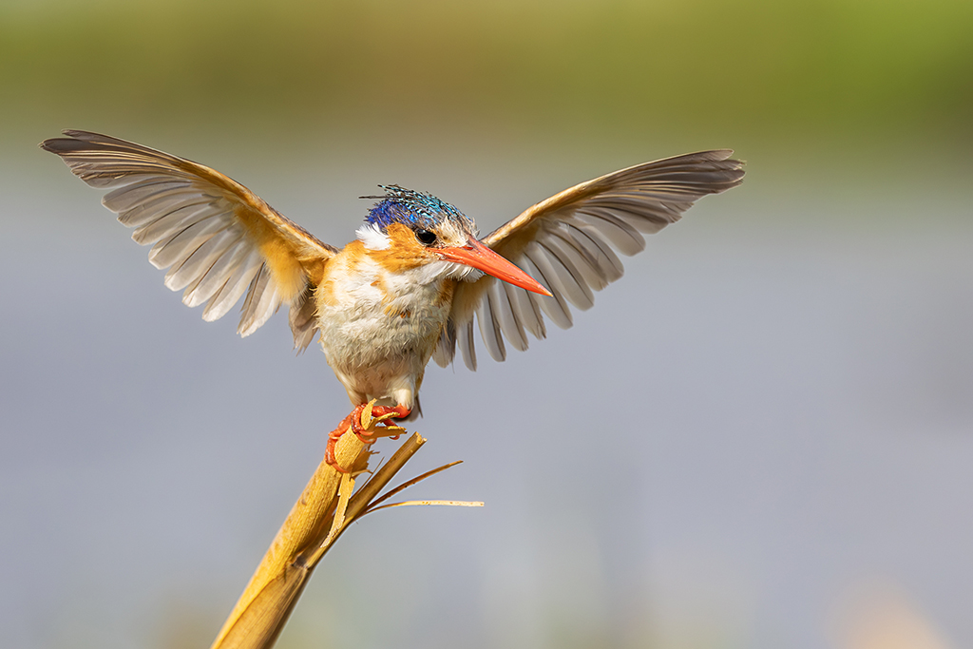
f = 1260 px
What's the 3D distance the bird @ 391,260 to the spot at 352,372, in millimetres? Use a full sentence.
Answer:
Measured point to point, the bird @ 391,260 and the spot at 352,372 are 26 mm apart.
The bird is how far from the camera, in millimetres? Use a full sentence.
Answer:
The photo places the bird at a depth of 282 mm.
I need the actual distance from the spot at 334,276 to the spot at 186,269, not the on-screen one. [millimetres] Use a full sentence.
Answer:
The spot at 334,276 and the spot at 186,269 sit about 37 mm from each other.
